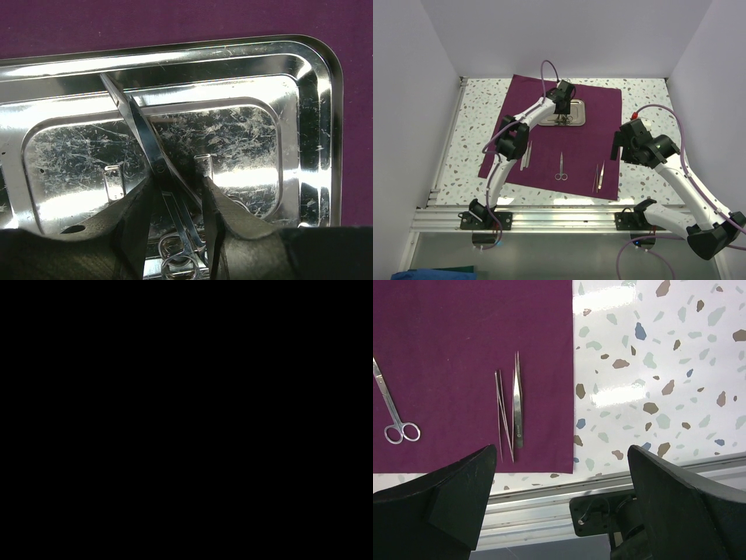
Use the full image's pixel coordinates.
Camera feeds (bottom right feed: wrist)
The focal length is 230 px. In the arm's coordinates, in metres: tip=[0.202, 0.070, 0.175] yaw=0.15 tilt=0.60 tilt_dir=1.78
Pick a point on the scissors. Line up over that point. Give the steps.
Scissors: pixel (390, 411)
Spot straight below the gripper: (568, 403)
Gap right in the picture ≈ -0.248 m
Gap up in the picture ≈ -0.012 m
Picture right, in the arm's axes = (cos(yaw), sin(yaw)) = (cos(0.15), sin(0.15)) = (0.989, 0.149)
Picture up, in the arm's axes = (-sin(yaw), cos(yaw)) = (-0.149, 0.989)
Move = gap right × picture right + gap up × picture up = -0.248 × (0.989, 0.149) + (-0.012) × (-0.149, 0.989) = (-0.243, -0.049) m
Goal = tip + move = (0.202, 0.070) + (-0.243, -0.049) = (-0.041, 0.021) m
Length of the move = √((-0.243)² + (-0.049)²) = 0.248 m
Lined up before the move (within 0.02 m)? 0.248 ≥ 0.02, so no
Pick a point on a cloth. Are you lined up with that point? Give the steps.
Cloth: pixel (460, 327)
Spot straight below the gripper: (568, 403)
Gap right in the picture ≈ -0.133 m
Gap up in the picture ≈ 0.096 m
Picture right, in the arm's axes = (cos(yaw), sin(yaw)) = (cos(0.15), sin(0.15)) = (0.989, 0.149)
Picture up, in the arm's axes = (-sin(yaw), cos(yaw)) = (-0.149, 0.989)
Move = gap right × picture right + gap up × picture up = -0.133 × (0.989, 0.149) + 0.096 × (-0.149, 0.989) = (-0.146, 0.075) m
Goal = tip + move = (0.202, 0.070) + (-0.146, 0.075) = (0.056, 0.145) m
Length of the move = √((-0.146)² + 0.075²) = 0.164 m
Lined up (within 0.02 m)? 0.164 ≥ 0.02, so no
